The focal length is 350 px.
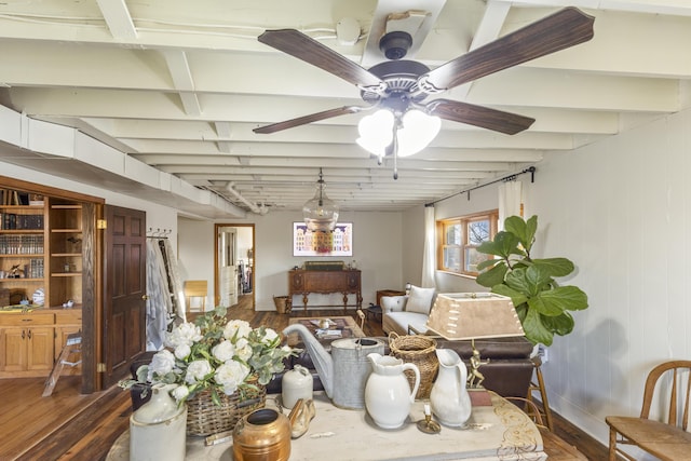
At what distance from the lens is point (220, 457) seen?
1.13 m

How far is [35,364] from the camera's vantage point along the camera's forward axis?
3650 mm

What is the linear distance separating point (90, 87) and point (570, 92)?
2.44 meters

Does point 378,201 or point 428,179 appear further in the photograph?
point 378,201

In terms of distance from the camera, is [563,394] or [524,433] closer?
[524,433]

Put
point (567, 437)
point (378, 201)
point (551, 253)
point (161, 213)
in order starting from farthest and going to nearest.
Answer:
point (378, 201), point (161, 213), point (551, 253), point (567, 437)

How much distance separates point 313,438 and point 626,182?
8.53 ft

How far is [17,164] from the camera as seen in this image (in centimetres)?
251

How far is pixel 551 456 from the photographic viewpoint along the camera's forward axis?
1.24m

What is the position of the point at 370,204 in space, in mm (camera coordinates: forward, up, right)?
(6504, 481, 471)

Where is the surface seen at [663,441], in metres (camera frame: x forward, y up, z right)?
(1.82, -1.09, 1.65)

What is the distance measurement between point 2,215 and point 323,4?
4353 millimetres

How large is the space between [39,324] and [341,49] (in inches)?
166

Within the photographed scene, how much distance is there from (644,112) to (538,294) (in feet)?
4.23

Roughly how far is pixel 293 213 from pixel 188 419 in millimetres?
6336

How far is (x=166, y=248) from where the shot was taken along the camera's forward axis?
4949 millimetres

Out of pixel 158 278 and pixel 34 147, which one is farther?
pixel 158 278

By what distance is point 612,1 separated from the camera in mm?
1110

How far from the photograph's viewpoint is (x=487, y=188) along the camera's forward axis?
422 centimetres

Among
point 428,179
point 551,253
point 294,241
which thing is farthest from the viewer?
point 294,241

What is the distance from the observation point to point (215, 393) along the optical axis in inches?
45.6

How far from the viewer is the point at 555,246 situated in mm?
3129

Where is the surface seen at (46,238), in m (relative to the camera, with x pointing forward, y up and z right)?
(3.69, -0.08, -3.14)
